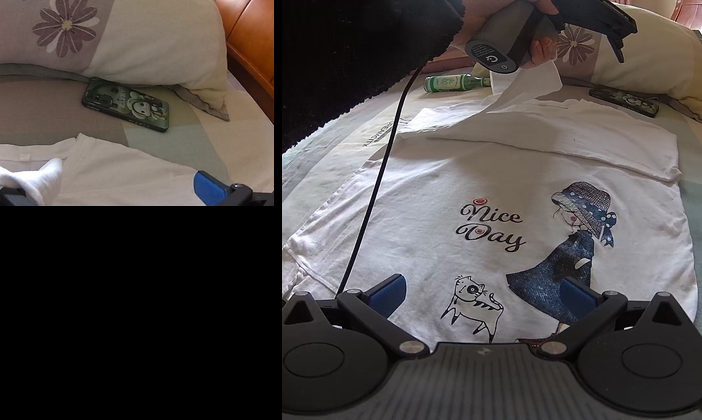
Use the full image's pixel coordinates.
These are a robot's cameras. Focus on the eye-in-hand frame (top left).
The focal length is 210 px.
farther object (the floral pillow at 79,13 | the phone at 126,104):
phone
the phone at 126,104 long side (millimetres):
160
